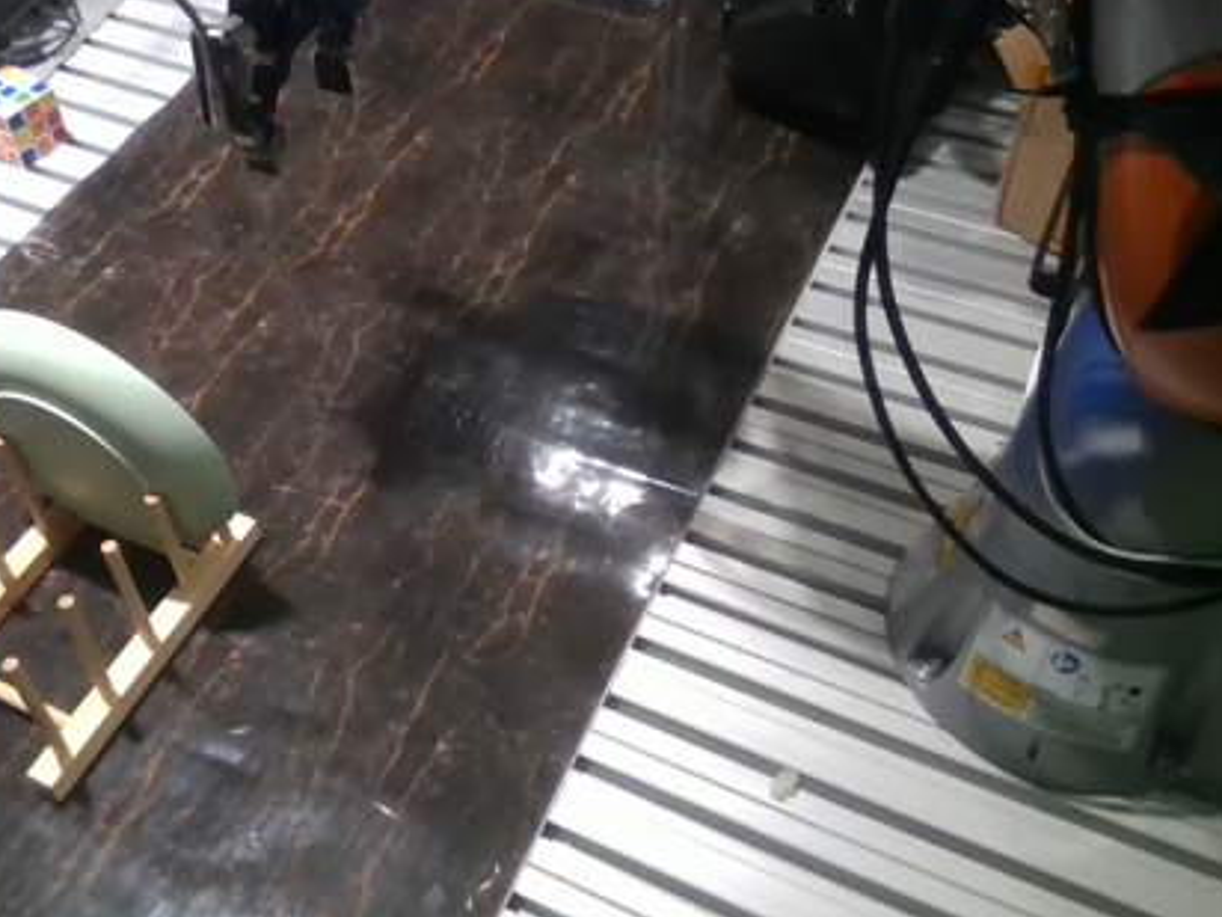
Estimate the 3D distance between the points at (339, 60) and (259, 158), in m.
0.096
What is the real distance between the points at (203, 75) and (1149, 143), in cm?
46.7
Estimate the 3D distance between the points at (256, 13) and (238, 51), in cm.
2.6
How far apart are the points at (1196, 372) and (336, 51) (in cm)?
52.5
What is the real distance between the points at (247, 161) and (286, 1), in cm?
9.5
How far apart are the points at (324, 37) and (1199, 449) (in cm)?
53.9
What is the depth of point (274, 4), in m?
0.740
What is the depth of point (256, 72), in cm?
75.7
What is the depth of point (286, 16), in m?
0.747
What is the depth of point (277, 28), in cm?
75.0
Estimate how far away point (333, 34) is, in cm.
82.6
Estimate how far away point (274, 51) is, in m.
0.752
